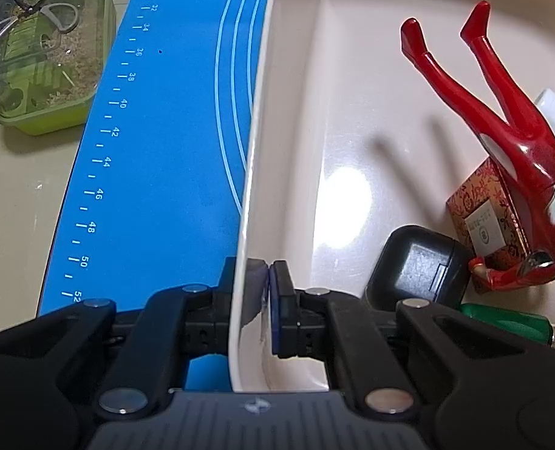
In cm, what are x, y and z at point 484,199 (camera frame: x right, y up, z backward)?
(9.5, 0.9, -19.2)

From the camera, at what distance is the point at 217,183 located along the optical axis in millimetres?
246

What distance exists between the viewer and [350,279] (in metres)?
0.23

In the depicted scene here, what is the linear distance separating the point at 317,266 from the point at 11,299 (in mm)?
671

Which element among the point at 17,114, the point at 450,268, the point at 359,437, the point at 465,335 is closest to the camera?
the point at 359,437

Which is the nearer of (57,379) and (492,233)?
(57,379)

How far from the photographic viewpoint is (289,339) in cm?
9.8

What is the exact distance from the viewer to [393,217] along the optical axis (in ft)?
0.76

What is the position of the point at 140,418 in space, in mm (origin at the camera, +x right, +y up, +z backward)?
(-19, -29, -59)

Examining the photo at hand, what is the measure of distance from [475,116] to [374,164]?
7.9 centimetres

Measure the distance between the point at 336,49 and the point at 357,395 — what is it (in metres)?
0.24

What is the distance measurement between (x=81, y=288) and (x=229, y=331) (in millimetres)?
162

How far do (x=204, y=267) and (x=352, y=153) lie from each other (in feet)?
0.33

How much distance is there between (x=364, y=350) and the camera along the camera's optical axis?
77mm

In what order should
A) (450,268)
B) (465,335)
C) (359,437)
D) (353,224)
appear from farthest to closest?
(353,224) > (450,268) > (465,335) > (359,437)

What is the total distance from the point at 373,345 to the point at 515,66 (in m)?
0.26

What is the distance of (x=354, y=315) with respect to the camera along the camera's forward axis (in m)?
0.09

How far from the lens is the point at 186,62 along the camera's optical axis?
26.9 centimetres

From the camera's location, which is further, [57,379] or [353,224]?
[353,224]

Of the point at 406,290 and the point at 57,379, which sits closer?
the point at 57,379

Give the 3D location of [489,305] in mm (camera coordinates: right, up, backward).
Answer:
(108, -44, -212)

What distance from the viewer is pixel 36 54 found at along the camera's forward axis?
2.107 ft

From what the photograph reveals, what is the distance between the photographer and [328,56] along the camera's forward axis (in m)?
0.26
